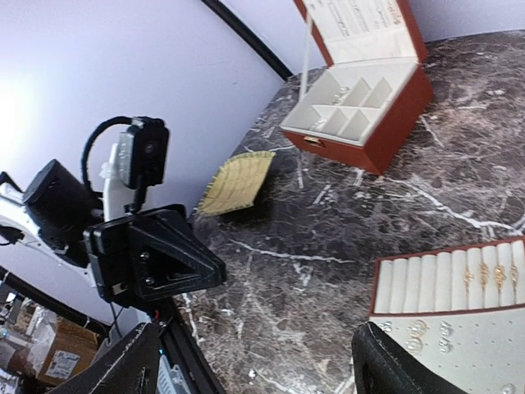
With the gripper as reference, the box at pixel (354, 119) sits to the right.
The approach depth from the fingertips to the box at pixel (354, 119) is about 14.4 in.
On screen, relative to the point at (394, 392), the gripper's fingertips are higher.
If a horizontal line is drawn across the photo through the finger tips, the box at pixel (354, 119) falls above it.
